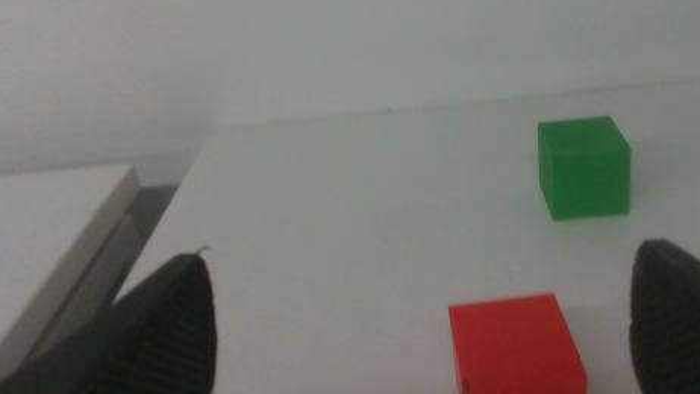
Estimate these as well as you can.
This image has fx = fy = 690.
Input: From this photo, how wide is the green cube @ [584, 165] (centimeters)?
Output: 6.0
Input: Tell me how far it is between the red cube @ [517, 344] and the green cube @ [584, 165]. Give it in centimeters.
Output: 17.7
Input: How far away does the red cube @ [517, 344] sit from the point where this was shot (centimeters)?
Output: 30.3
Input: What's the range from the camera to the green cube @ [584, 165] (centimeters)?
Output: 45.0
